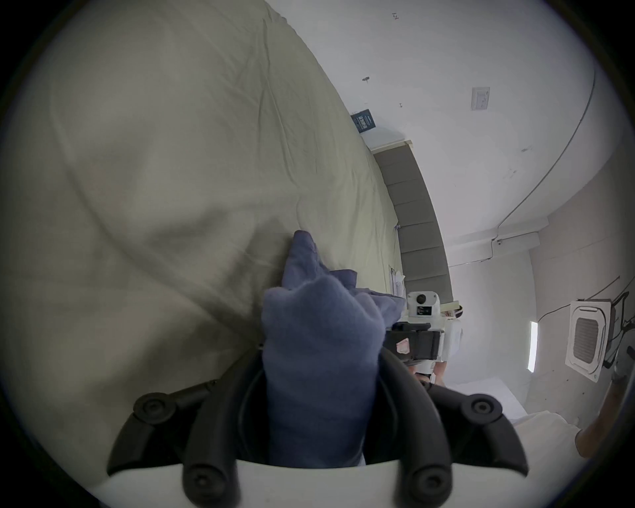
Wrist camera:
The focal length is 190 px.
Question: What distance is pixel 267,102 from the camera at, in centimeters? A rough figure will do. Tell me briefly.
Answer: Depth: 15cm.

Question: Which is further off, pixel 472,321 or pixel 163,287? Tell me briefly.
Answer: It would be pixel 472,321.

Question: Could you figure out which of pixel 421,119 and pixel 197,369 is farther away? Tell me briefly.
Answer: It would be pixel 421,119.

